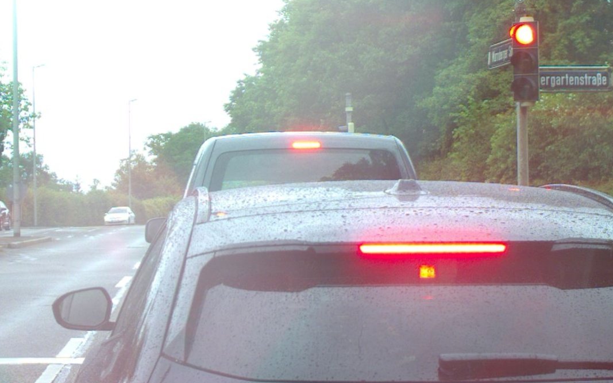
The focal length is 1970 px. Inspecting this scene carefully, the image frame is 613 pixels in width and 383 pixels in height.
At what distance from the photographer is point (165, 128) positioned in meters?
11.7

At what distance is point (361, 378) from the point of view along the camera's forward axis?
419cm

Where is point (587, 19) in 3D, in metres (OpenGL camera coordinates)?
(8.19, 4.98, -57.60)

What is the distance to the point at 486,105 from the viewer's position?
55904mm

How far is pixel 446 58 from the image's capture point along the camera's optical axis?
70786 millimetres

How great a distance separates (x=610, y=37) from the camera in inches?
2274

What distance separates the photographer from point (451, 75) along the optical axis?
66.4 metres

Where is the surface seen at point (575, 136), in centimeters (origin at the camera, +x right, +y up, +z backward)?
(707, 143, -5183)

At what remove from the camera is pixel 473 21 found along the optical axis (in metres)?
63.9

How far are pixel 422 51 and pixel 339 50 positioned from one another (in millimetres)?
2894

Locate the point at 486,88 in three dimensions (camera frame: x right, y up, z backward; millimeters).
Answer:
(5312, 3025, -58334)

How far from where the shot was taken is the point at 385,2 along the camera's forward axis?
66.0m

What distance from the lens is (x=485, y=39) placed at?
6625cm
